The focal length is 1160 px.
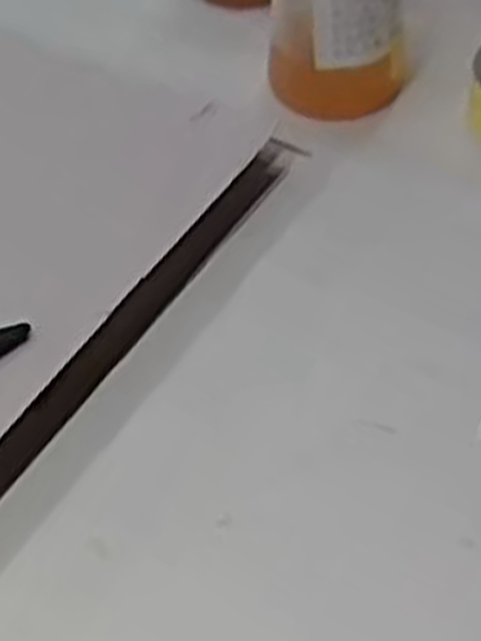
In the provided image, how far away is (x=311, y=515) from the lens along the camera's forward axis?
41.7 cm

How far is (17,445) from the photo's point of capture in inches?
16.79

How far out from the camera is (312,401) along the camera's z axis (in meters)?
0.452

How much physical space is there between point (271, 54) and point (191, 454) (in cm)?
21.6

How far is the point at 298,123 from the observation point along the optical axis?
557 millimetres

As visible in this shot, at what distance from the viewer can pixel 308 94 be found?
22.06 inches

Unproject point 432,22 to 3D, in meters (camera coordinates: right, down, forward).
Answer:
(0.097, -0.150, 0.585)

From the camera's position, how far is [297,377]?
1.504 ft

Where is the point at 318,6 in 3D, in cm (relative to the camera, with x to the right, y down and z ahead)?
(3.5, -14.2, 52.5)

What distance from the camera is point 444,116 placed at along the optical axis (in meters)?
0.549

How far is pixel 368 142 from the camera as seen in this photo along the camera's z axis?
554mm

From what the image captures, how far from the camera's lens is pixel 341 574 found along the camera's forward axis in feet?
1.307

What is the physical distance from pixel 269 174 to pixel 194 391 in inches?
5.16

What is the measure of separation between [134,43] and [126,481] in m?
0.307

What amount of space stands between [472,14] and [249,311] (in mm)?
220

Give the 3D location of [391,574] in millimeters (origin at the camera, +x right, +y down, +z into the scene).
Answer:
(51, 85, 399)

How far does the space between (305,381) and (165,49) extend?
254 mm

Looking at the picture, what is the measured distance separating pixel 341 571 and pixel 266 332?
0.109 m
